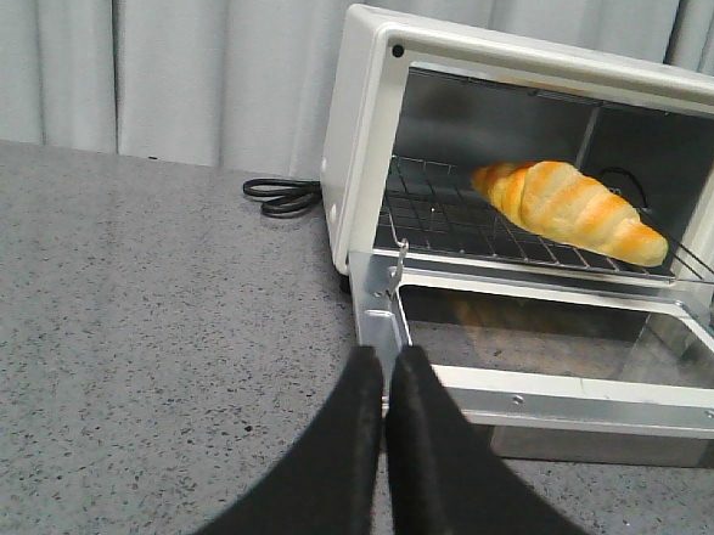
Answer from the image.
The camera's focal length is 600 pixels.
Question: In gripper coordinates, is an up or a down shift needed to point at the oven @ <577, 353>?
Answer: down

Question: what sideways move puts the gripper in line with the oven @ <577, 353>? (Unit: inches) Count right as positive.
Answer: 5.6

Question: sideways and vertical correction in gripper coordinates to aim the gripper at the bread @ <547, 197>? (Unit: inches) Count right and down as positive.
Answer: (4.7, 2.6)

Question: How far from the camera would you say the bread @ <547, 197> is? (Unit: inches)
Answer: 17.1

